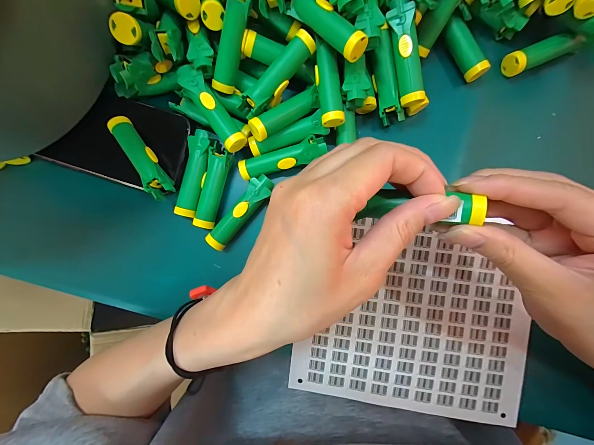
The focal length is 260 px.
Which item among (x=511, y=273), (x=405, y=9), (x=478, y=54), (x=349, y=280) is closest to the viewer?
(x=349, y=280)

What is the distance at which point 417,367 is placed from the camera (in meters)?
0.243

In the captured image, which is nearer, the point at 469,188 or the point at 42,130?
the point at 469,188

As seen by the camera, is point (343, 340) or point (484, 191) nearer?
point (484, 191)

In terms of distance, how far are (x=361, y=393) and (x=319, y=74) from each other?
0.293 meters

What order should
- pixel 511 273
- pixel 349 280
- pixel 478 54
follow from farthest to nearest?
1. pixel 478 54
2. pixel 511 273
3. pixel 349 280

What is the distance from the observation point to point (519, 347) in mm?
238

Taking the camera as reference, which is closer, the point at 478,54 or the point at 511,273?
the point at 511,273

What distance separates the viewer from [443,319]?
0.790 ft

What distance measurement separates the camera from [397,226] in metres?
0.133

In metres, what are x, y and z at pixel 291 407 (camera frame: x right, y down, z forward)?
(-0.006, 0.194, 0.276)

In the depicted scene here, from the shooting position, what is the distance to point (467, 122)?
0.264 meters

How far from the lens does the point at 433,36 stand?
23.2 centimetres

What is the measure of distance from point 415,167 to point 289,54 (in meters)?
0.152

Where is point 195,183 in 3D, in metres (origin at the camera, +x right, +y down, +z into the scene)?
(-0.095, -0.036, 0.247)

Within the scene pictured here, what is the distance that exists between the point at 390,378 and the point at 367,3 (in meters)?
0.315

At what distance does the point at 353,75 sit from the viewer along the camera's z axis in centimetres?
21.6

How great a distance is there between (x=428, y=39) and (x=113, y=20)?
25.3 centimetres

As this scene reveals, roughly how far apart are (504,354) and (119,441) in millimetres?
318

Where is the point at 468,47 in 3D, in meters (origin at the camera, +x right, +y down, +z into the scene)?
(0.152, -0.156, 0.234)

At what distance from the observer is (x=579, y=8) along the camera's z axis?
0.208 metres

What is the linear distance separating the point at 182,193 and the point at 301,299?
7.02 inches

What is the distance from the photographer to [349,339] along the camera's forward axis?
24.6 cm
